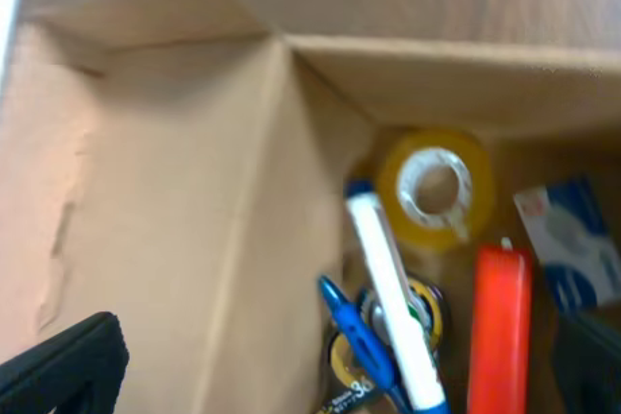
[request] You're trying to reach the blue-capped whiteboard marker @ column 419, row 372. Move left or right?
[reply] Right
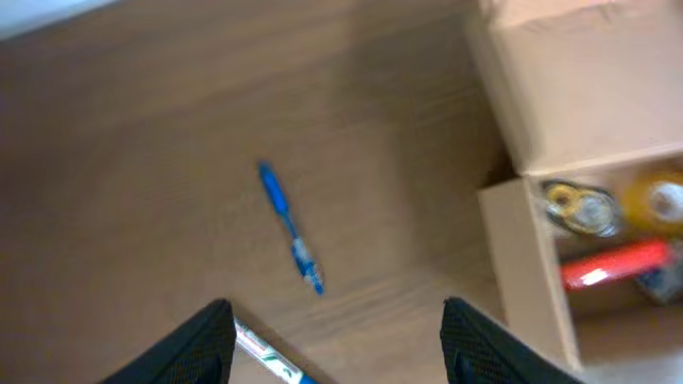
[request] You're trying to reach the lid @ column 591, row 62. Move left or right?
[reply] Right
